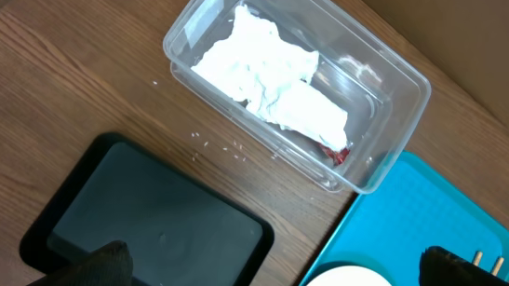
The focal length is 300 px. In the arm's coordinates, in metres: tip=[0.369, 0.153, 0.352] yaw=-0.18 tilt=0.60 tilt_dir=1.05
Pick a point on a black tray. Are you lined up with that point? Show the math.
Black tray: at (126, 199)
Going straight down, the gripper lands at: (223, 198)
Offset right in the picture ≈ -0.132 m
Offset up in the picture ≈ -0.002 m
Picture right, in the arm's axes = (cos(yaw), sin(yaw)) = (cos(-0.18), sin(-0.18)) = (0.984, -0.179)
Picture up, in the arm's axes = (-sin(yaw), cos(yaw)) = (0.179, 0.984)
Move = offset right × picture right + offset up × picture up = -0.132 × (0.984, -0.179) + (-0.002) × (0.179, 0.984) = (-0.130, 0.022) m
Target = tip + move = (0.369, 0.153) + (-0.130, 0.022) = (0.239, 0.175) m
Distance to move = √((-0.130)² + 0.022²) = 0.132 m
Lined up (within 0.02 m)? 0.132 ≥ 0.02, so no
